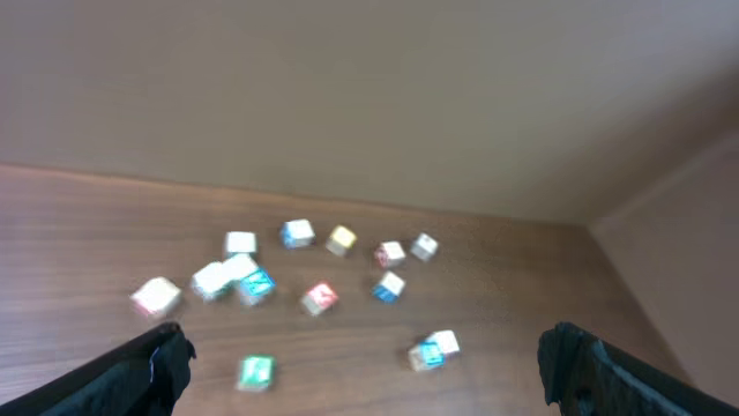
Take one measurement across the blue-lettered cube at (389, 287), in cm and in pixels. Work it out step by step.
Real size ≈ 4.3 cm
Edge pixels: (380, 300), (398, 277)
Size in pixels = √((398 - 380)² + (300 - 277)²) = 29 px
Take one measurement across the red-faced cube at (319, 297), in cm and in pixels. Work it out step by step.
Real size ≈ 4.2 cm
Edge pixels: (306, 307), (332, 289)
Size in pixels = √((332 - 306)² + (307 - 289)²) = 32 px
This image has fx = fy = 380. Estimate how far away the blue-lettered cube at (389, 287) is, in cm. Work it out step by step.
Depth = focal length × real size / size in pixels = 380 × 4.3 / 29 = 56.3 cm
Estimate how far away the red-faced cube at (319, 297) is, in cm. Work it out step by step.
Depth = focal length × real size / size in pixels = 380 × 4.2 / 32 = 49.9 cm
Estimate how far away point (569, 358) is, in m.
0.086
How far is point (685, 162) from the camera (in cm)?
80.6
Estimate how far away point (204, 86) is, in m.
0.429
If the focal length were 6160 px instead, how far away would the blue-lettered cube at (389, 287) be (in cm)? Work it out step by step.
Depth = focal length × real size / size in pixels = 6160 × 4.3 / 29 = 913.4 cm
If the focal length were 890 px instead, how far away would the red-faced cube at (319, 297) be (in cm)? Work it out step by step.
Depth = focal length × real size / size in pixels = 890 × 4.2 / 32 = 116.8 cm
